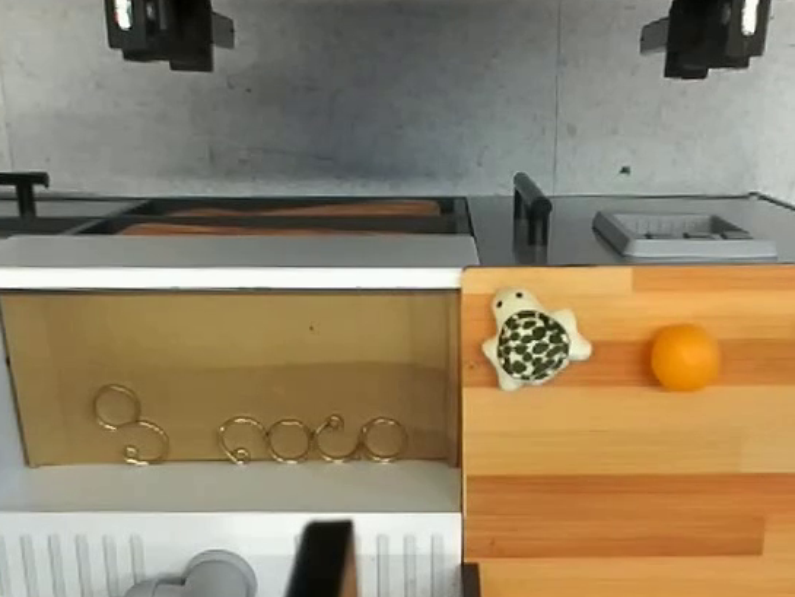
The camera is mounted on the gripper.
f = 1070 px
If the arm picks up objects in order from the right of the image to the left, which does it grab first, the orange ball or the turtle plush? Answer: the orange ball
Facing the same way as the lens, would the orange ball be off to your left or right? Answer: right
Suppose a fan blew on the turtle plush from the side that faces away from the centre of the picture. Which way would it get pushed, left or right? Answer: left
